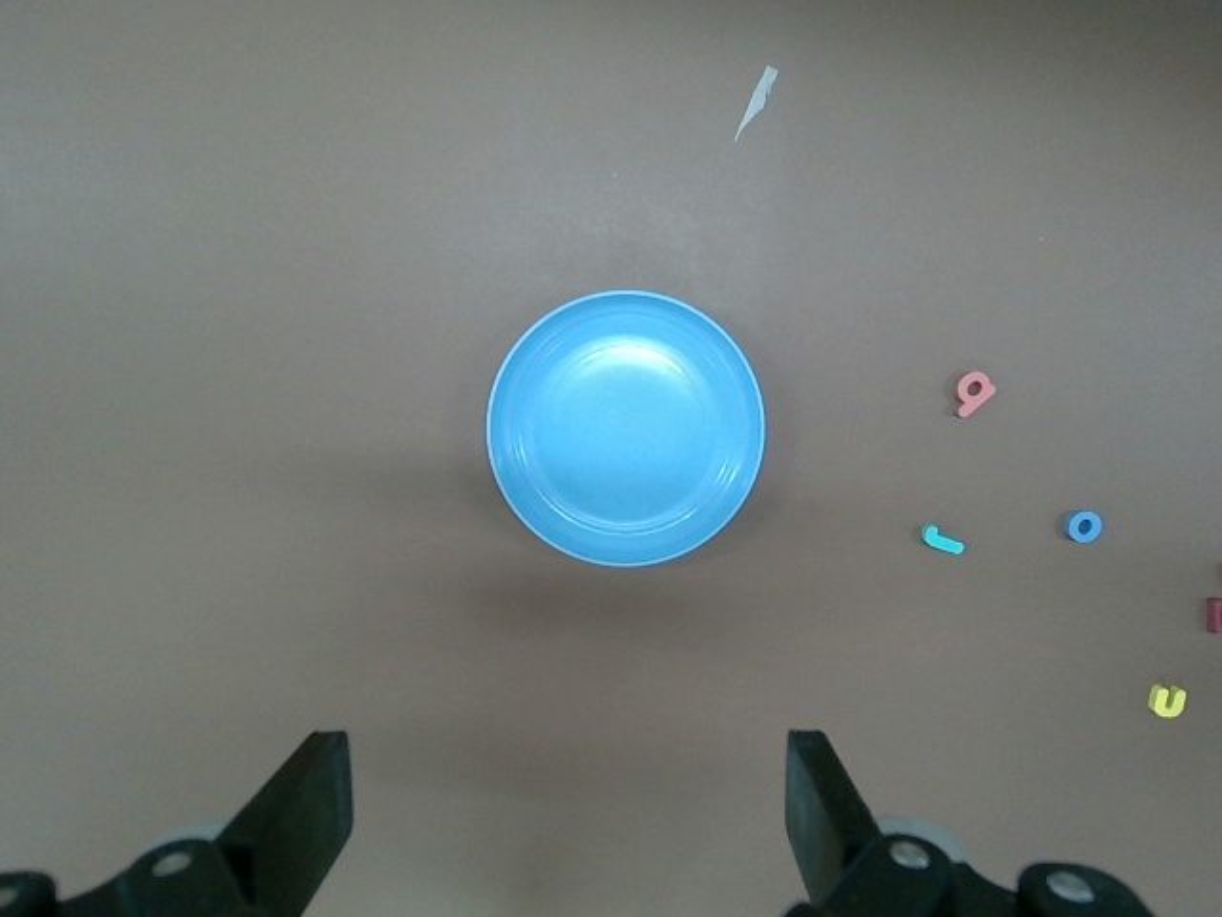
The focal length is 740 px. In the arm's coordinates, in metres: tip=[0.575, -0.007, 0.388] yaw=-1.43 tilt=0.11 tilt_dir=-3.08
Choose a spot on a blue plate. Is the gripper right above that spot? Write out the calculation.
Blue plate: pixel (625, 405)
Where the gripper would land: (607, 447)
Gap right in the picture ≈ 0.014 m
Gap up in the picture ≈ 0.030 m
Picture right, in the arm's axes = (cos(yaw), sin(yaw)) = (cos(-1.43), sin(-1.43)) = (0.140, -0.990)
Picture up, in the arm's axes = (-sin(yaw), cos(yaw)) = (0.990, 0.140)
Move = gap right × picture right + gap up × picture up = 0.014 × (0.140, -0.990) + 0.030 × (0.990, 0.140) = (0.032, -0.010) m
Target = tip + move = (0.575, -0.007) + (0.032, -0.010) = (0.607, -0.017) m
Distance to move = √(0.032² + (-0.010)²) = 0.034 m
Lined up (within 0.02 m)? 0.034 ≥ 0.02, so no
